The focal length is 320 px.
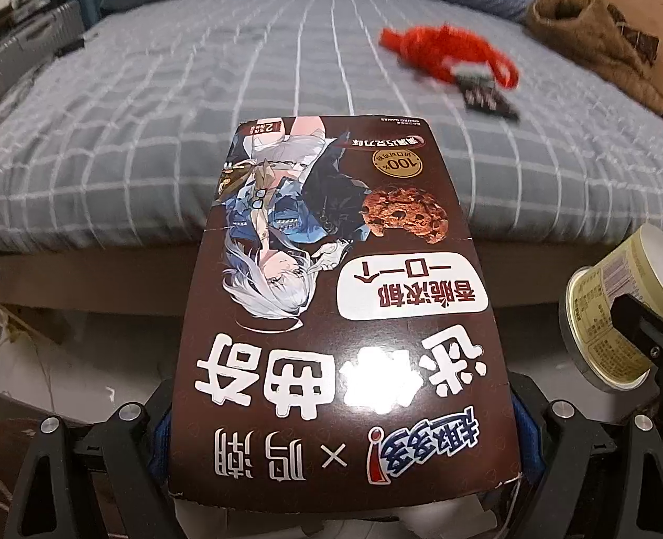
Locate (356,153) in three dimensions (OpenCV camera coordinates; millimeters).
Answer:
(9, -44, 119)

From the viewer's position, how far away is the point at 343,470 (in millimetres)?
63

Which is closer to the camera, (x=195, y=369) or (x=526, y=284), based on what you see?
(x=195, y=369)

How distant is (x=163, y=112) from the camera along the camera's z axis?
245 mm

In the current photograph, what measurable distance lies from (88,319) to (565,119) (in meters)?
1.066

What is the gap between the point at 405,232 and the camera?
3.87 inches

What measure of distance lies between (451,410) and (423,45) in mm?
353

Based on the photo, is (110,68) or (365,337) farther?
(110,68)

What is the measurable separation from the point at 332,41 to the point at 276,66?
0.413ft

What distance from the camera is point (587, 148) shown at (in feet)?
0.875

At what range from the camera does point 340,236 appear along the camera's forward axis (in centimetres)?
9.8

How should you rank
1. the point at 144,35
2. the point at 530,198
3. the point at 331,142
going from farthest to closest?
the point at 144,35, the point at 530,198, the point at 331,142

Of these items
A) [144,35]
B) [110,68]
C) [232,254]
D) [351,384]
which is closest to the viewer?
[351,384]

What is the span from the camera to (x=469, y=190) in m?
0.240

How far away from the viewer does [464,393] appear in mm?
71

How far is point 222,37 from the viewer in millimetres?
362

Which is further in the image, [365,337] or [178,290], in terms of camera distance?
[178,290]

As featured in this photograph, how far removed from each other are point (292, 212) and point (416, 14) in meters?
0.745

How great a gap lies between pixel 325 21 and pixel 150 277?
472 millimetres

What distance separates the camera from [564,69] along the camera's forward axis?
45.4 cm

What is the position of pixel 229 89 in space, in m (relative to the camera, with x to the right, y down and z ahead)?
(-0.095, -0.163, 0.252)

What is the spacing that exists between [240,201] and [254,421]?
72mm

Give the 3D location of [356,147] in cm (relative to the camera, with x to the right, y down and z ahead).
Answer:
(1.0, -4.8, 12.1)
